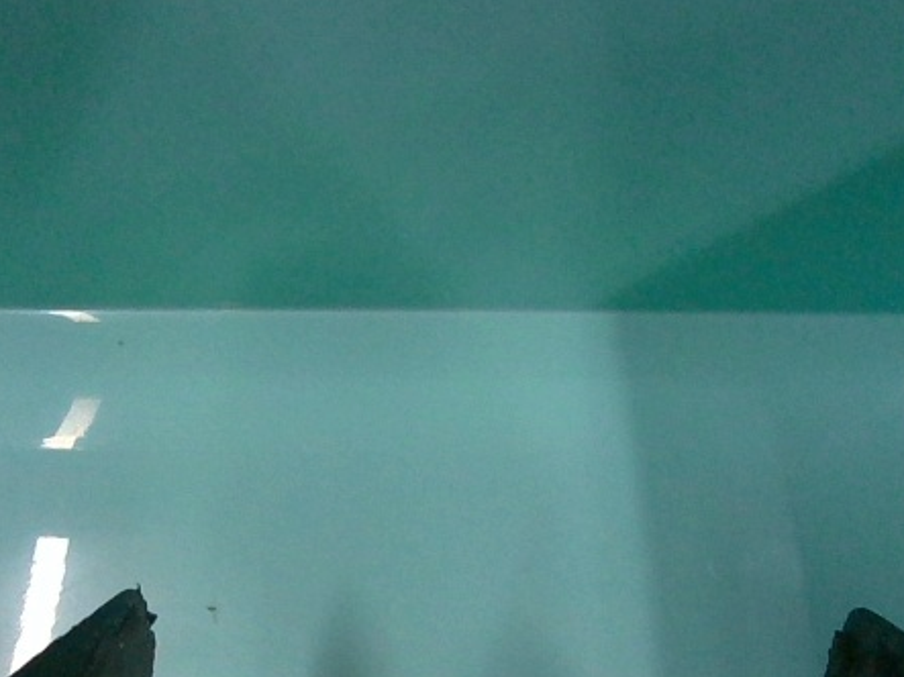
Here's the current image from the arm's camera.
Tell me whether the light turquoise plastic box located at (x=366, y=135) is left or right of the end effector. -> left
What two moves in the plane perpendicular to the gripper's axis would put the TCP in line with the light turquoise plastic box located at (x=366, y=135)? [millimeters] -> left: 17 millimeters, up: 49 millimeters
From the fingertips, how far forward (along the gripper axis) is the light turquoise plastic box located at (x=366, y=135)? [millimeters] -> 51 millimeters
